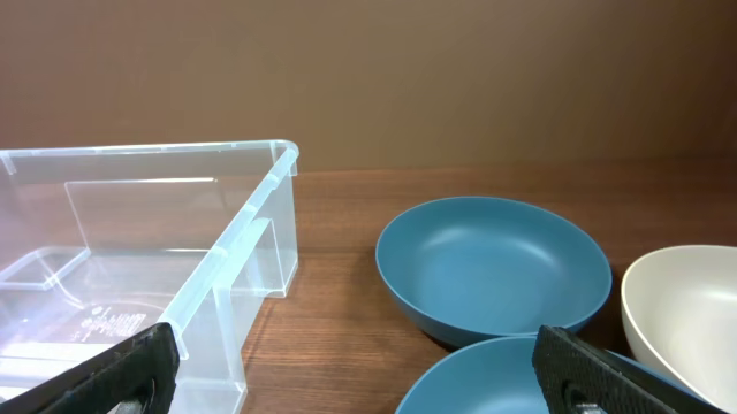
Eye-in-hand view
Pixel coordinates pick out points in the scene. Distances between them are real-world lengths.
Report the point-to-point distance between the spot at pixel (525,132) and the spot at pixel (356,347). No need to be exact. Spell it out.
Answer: forty-four centimetres
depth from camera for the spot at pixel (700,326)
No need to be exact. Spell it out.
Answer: thirty centimetres
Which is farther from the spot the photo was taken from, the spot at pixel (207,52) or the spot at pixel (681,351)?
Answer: the spot at pixel (207,52)
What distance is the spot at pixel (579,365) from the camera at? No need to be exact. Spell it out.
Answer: eight centimetres
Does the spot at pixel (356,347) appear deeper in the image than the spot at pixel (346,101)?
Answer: no
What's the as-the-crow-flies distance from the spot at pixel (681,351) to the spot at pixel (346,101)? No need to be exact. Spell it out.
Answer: forty-eight centimetres
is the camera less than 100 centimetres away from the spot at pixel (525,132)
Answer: yes
